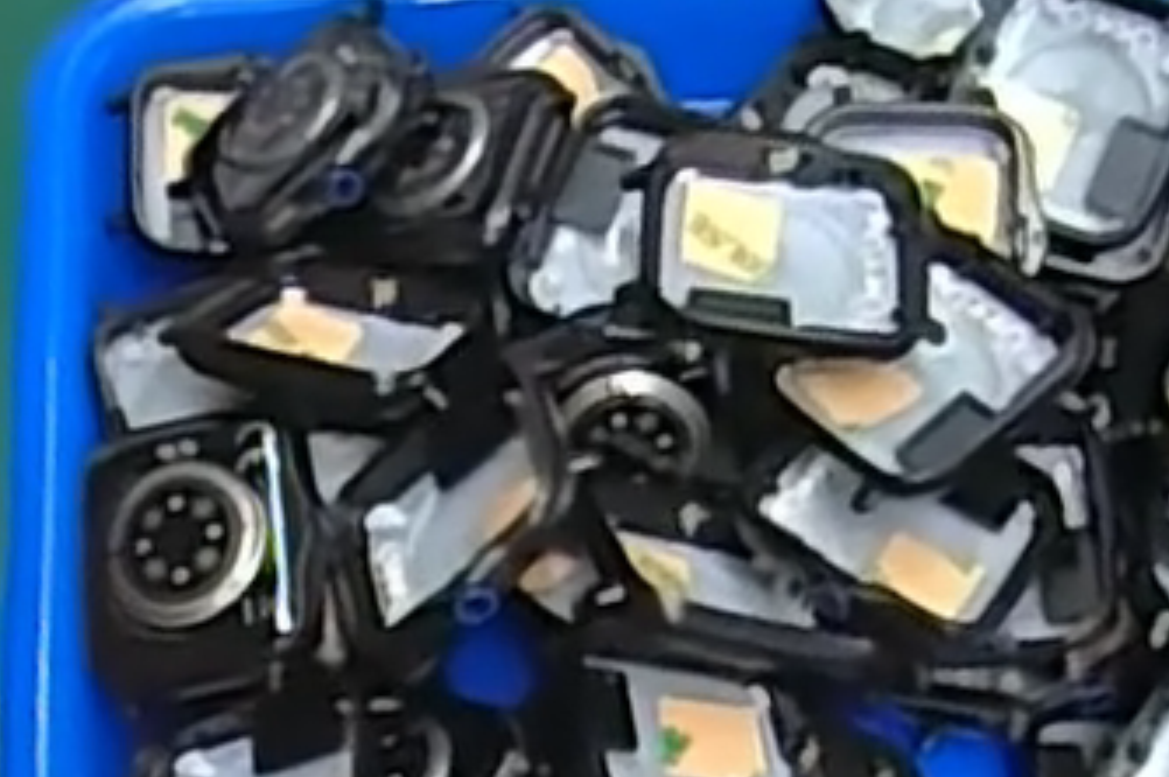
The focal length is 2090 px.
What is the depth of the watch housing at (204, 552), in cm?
31.6
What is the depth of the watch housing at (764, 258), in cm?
32.3
